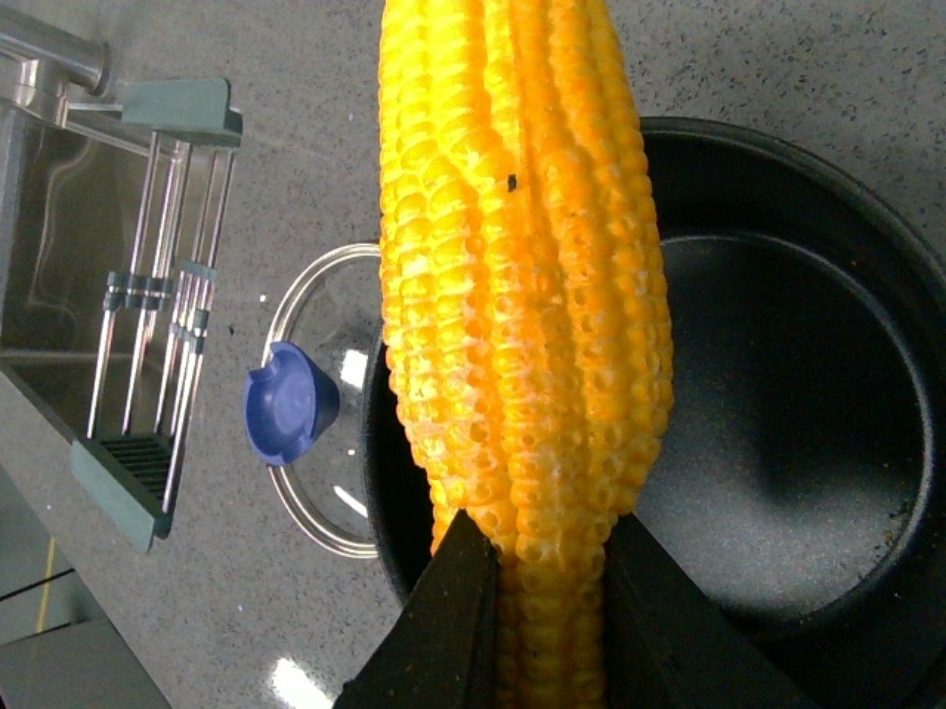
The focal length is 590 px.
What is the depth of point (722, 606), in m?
0.198
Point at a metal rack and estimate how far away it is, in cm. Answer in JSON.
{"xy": [148, 296], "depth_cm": 53.7}
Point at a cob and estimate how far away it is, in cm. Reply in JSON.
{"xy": [518, 296], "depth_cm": 8.0}
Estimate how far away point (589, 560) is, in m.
0.078
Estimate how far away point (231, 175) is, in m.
0.434
